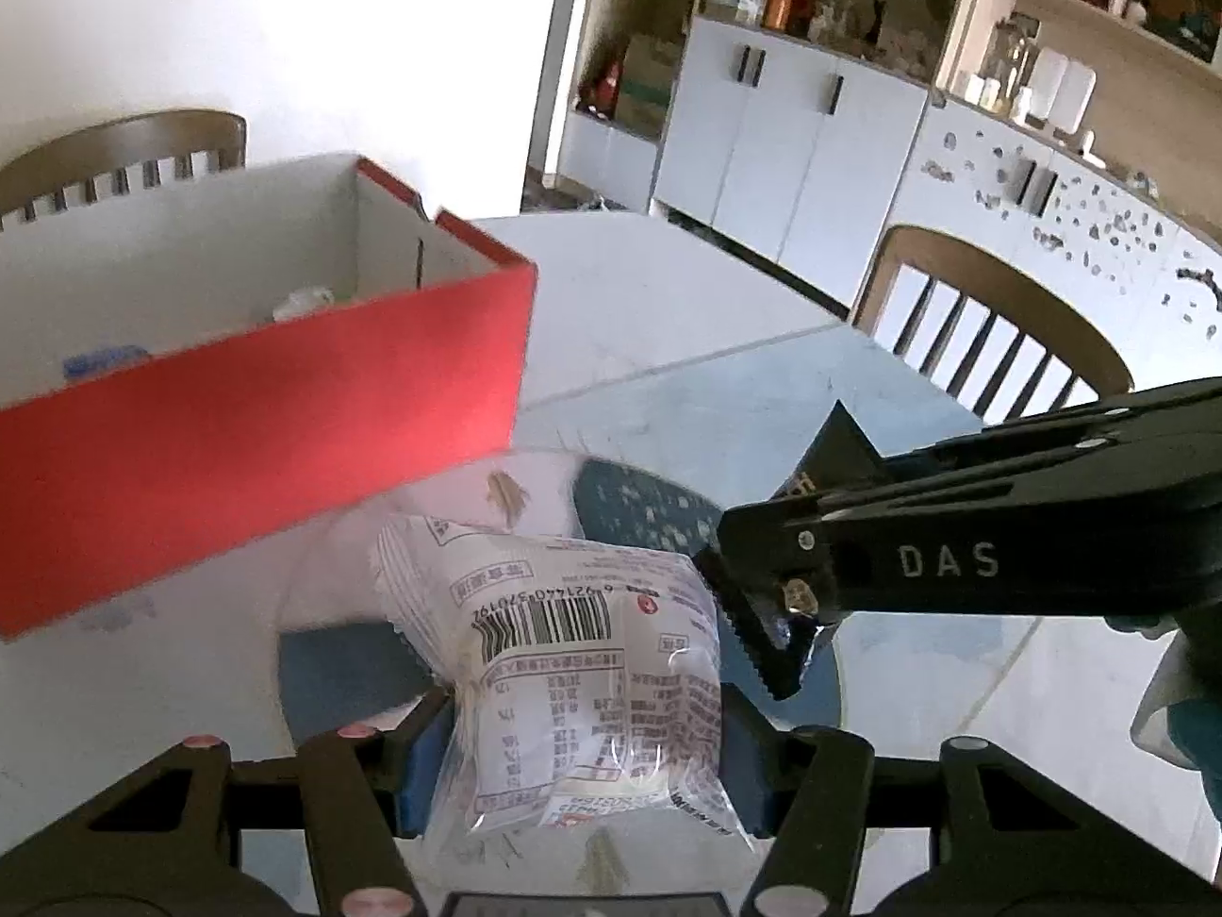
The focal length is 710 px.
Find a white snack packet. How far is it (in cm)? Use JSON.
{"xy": [579, 656], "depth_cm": 12.6}
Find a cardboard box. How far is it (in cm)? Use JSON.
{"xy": [60, 493], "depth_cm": 21.2}
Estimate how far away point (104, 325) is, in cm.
35.2
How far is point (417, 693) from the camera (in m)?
0.260
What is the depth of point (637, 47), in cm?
236.1
